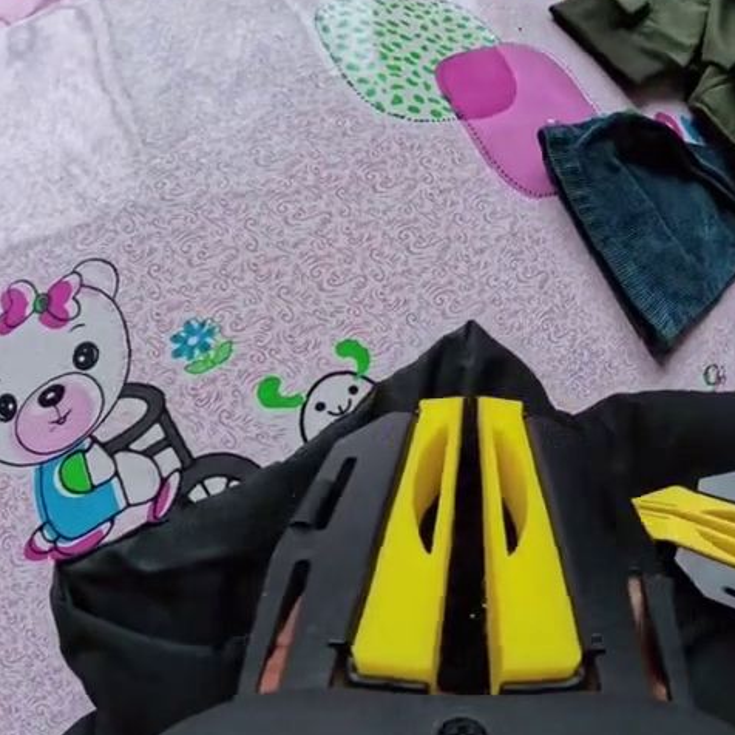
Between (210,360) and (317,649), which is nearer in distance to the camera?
(317,649)

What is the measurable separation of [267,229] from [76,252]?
0.377ft

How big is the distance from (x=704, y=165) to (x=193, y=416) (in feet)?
1.59

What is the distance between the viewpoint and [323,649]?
0.201 feet

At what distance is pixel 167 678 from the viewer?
0.15 m

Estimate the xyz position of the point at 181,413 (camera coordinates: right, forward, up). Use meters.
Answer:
(-0.099, 0.220, -0.022)

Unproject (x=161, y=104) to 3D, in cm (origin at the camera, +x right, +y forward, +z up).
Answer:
(-14.1, 24.6, 17.2)

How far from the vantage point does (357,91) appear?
271 millimetres

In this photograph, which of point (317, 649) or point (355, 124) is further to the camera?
point (355, 124)

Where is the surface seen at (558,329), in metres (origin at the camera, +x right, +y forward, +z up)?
(0.125, 0.269, 0.027)

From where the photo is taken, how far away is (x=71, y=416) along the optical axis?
209 mm

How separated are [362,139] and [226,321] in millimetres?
145

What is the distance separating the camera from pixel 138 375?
219 millimetres

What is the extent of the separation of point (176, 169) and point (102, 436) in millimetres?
157

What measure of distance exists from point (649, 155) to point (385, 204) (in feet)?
0.82

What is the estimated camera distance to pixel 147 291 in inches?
8.92

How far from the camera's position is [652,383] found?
0.28 meters

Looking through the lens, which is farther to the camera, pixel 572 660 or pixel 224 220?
pixel 224 220

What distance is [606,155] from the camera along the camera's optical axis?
0.28m

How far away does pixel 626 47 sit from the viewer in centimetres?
32.8

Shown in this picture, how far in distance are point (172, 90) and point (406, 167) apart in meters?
0.17
